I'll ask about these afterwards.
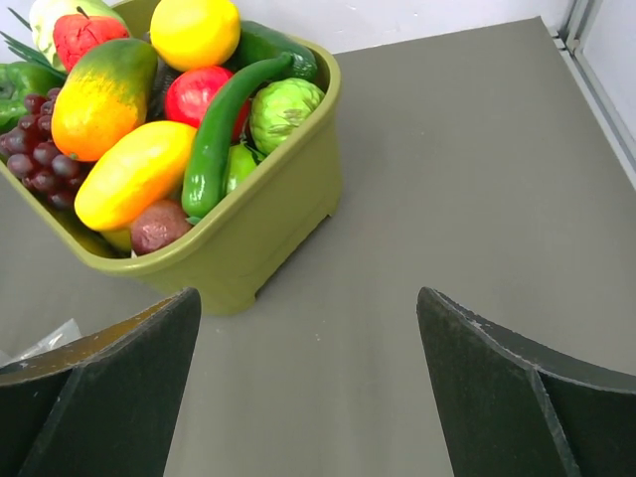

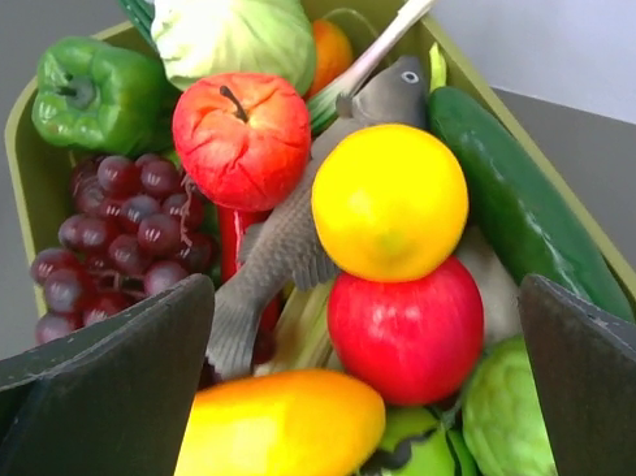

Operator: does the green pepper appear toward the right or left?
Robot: left
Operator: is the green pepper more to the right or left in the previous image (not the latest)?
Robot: left
